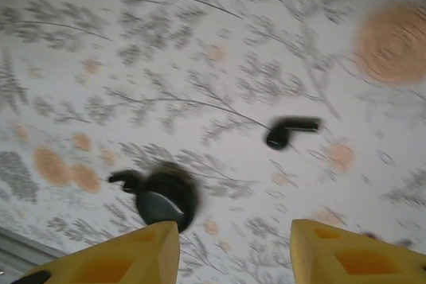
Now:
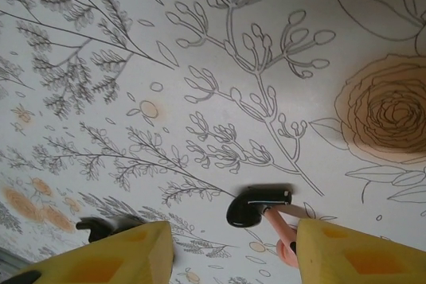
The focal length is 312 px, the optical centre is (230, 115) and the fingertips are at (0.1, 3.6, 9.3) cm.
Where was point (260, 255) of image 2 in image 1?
[281, 188]
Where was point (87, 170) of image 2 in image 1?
[137, 117]
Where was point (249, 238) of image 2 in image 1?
[273, 170]
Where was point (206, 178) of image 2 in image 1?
[247, 113]
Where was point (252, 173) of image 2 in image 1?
[287, 103]
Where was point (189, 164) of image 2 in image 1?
[235, 100]
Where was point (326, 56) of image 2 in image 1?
[351, 6]
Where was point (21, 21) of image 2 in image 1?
out of view
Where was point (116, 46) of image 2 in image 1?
[199, 1]
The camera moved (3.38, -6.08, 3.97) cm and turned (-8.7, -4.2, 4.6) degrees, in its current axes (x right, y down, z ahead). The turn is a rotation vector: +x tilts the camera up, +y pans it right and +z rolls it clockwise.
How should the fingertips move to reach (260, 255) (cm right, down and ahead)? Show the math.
Same point in image 1: (281, 188)
Lens distortion: small
Without the rotation = (281, 188) rotated by (8.7, 4.2, -4.6) degrees = (307, 135)
Disparity in y = 135 − 255 = -120 px
Pixels from centre = 135 − 115 = 20 px
Depth = (focal length × move down − pixels from centre × move ahead) / disparity = (312 × (-6.08) − 20 × 3.97) / (-120) = (-1896.96 − 79.4) / (-120) = -1976.36 / (-120) = 16.5 cm
Right of the camera = (x − centre x) × depth / focal length = (260 − 230) × 16.5 / 312 = 1.6 cm
Down from the camera = (y − centre y) × depth / focal length = (255 − 115) × 16.5 / 312 = 7.4 cm
From the fingertips = (right, down, depth) − fingertips = (1.6, 7.4, 16.5) − (0.1, 3.6, 9.3) = (1.5, 3.8, 7.2) cm
Would the fingertips close on that exact spot? no
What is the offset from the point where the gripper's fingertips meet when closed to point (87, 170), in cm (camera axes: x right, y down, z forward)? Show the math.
Same point in image 1: (137, 117)
Lens distortion: small
Without the rotation = (137, 117) rotated by (8.7, 4.2, -4.6) degrees = (159, 76)
Disparity in y = 76 − 170 = -94 px
Pixels from centre = 76 − 115 = -39 px
Depth = (focal length × move down − pixels from centre × move ahead) / disparity = (312 × (-6.08) − (-39) × 3.97) / (-94) = (-1896.96 − (-154.83)) / (-94) = -1742.13 / (-94) = 18.5 cm
Right of the camera = (x − centre x) × depth / focal length = (87 − 230) × 18.5 / 312 = -8.5 cm
Down from the camera = (y − centre y) × depth / focal length = (170 − 115) × 18.5 / 312 = 3.3 cm
From the fingertips = (right, down, depth) − fingertips = (-8.5, 3.3, 18.5) − (0.1, 3.6, 9.3) = (-8.6, -0.3, 9.2) cm
Would the fingertips close on that exact spot? no
